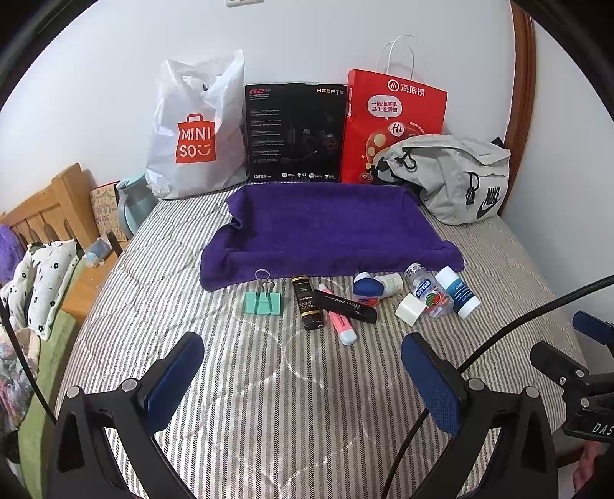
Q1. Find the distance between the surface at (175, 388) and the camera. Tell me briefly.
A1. Approximately 74 millimetres.

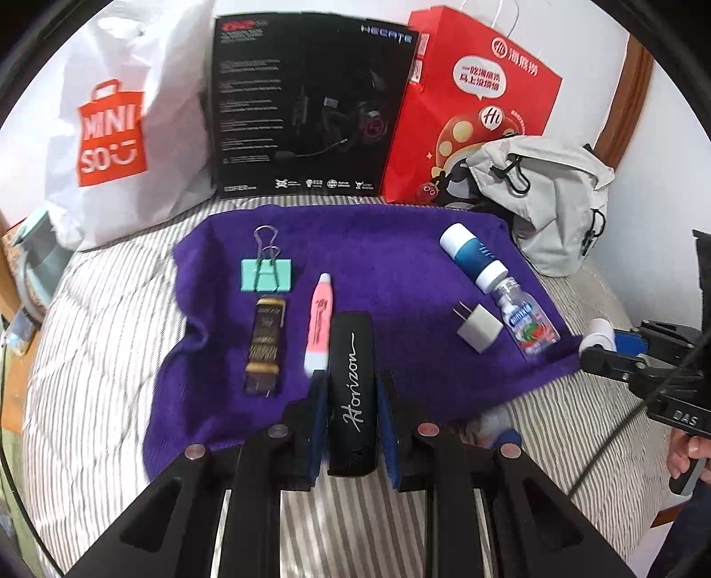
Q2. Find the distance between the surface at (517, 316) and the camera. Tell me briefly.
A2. Approximately 223 millimetres.

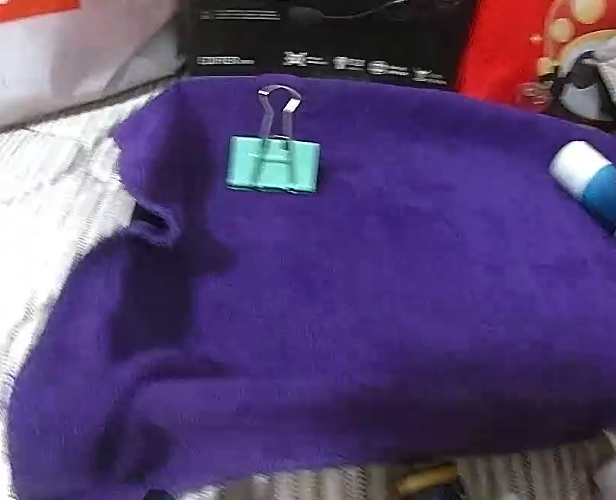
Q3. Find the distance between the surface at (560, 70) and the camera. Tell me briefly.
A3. Approximately 315 millimetres.

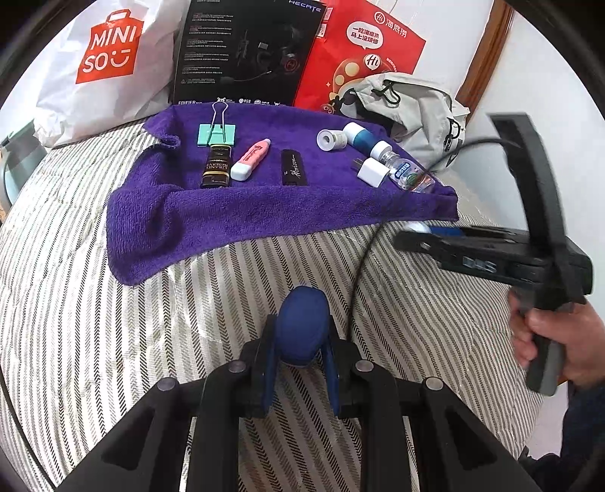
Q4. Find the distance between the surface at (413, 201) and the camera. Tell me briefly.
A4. Approximately 206 millimetres.

